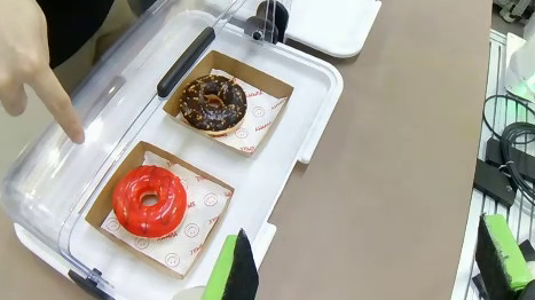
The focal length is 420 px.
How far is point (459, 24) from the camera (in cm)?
83.3
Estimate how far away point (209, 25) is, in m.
0.423
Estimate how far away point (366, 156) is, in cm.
59.8
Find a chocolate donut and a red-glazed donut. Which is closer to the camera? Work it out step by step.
Chocolate donut: pixel (212, 104), depth ≈ 55.8 cm
Red-glazed donut: pixel (147, 220), depth ≈ 43.6 cm
Comparison: 43.6 < 55.8
Answer: red-glazed donut
